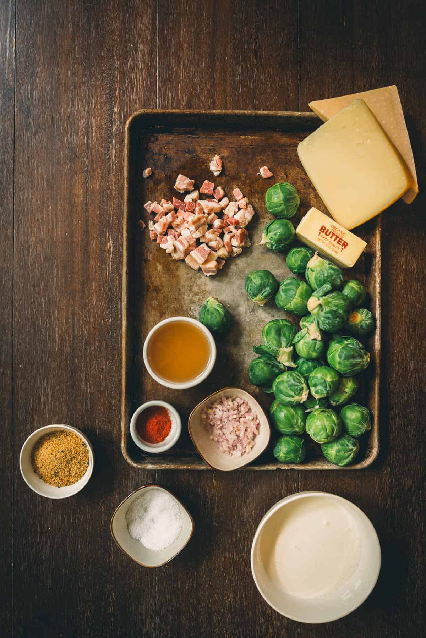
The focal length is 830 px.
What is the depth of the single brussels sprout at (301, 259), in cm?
103.7
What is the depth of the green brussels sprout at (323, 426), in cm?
101.9
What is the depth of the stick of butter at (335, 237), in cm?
103.1
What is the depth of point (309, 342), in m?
1.02
